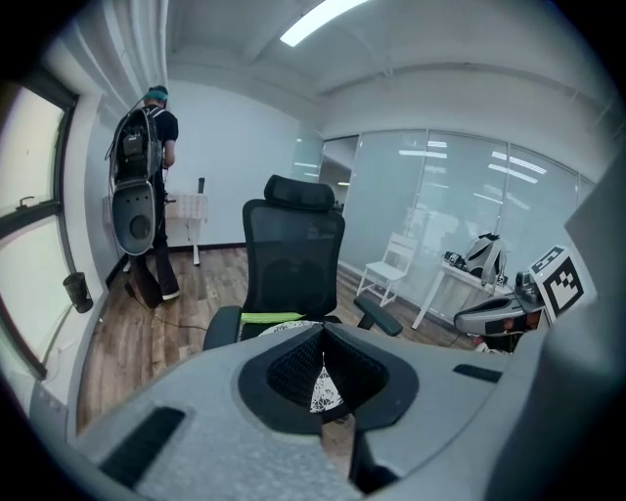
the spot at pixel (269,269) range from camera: 0.635 m.
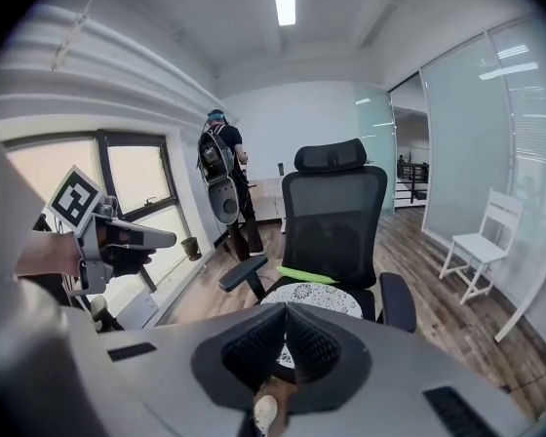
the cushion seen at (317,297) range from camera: 0.560 m.
